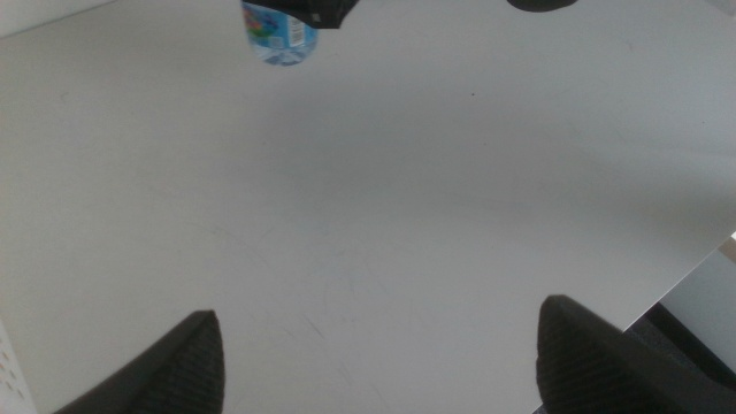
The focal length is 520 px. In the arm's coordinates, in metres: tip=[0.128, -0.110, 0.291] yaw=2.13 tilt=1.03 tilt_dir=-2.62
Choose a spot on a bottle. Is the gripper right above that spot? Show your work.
Bottle: at (282, 35)
Spot straight below the gripper: below the picture
Gap right in the picture ~ -0.060 m
Gap up in the picture ~ 0.311 m
Picture right, in the arm's axes = (cos(yaw), sin(yaw)) = (cos(2.13), sin(2.13)) = (-0.531, 0.848)
Picture up, in the arm's axes = (-sin(yaw), cos(yaw)) = (-0.848, -0.531)
Move = gap right * picture right + gap up * picture up = -0.060 * (-0.531, 0.848) + 0.311 * (-0.848, -0.531) = (-0.232, -0.216) m
New position = tip + move = (0.128, -0.110) + (-0.232, -0.216) = (-0.104, -0.326) m
Length of the move = sqrt((-0.232)**2 + (-0.216)**2) = 0.317 m
Lined up (within 0.02 m)? 0.317 >= 0.02, so no
